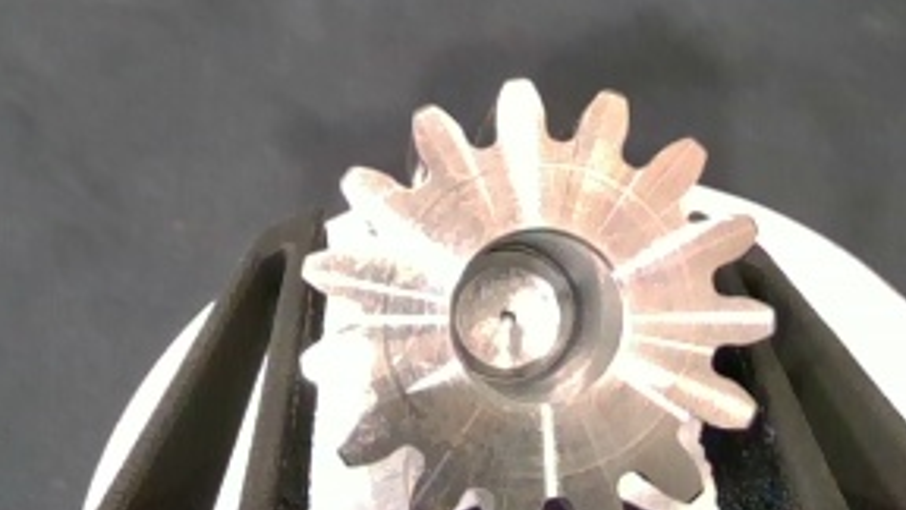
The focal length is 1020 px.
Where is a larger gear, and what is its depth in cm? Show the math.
Location: (530, 322)
Edges: (327, 310), (773, 324)
Size in the image = sqrt((773 - 327)^2 + (324 - 310)^2) = 446 px
Physical size: about 4.3 cm
Depth = focal length * physical size / size in the image = 1020 * 4.3 / 446 = 9.8 cm
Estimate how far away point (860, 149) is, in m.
0.141
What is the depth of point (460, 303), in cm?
10.1
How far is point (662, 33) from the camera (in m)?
0.140
